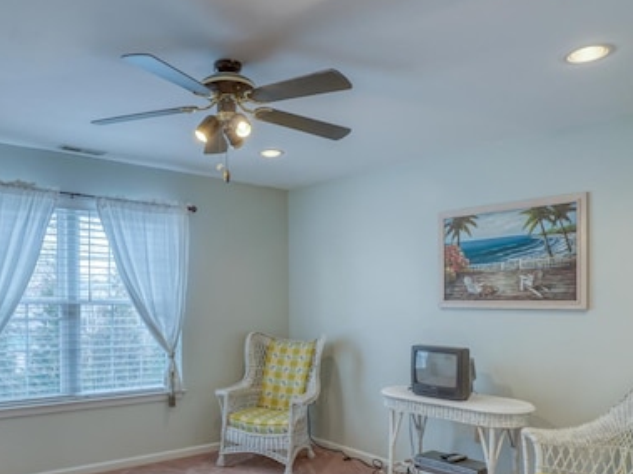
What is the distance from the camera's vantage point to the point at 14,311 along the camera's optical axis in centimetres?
358

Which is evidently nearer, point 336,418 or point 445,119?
point 445,119

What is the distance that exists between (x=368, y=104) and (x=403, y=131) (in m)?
0.59

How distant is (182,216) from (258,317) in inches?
48.6

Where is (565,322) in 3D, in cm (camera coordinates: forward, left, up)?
(364, -152, -55)

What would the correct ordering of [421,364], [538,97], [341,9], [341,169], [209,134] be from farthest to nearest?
1. [341,169]
2. [421,364]
3. [538,97]
4. [209,134]
5. [341,9]

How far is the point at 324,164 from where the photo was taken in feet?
14.8

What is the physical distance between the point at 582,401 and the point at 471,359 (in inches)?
26.9

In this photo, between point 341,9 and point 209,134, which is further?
point 209,134

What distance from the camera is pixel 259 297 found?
16.9ft

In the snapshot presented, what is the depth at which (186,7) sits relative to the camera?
2.04 metres

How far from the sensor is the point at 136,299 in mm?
4211

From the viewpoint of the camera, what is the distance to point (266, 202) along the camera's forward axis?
5.31 metres

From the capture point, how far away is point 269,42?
2.35 meters

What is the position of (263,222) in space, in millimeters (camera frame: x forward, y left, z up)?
(5262, 526, 129)

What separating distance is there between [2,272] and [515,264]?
3480 millimetres

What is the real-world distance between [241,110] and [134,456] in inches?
118

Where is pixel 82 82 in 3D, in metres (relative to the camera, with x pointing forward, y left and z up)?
(2.68, 1.17, 0.77)

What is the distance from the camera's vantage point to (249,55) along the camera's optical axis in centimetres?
246

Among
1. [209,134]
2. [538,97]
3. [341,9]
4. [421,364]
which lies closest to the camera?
[341,9]

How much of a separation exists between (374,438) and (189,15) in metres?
3.61

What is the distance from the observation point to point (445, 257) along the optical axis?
421cm

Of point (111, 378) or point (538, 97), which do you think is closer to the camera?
point (538, 97)
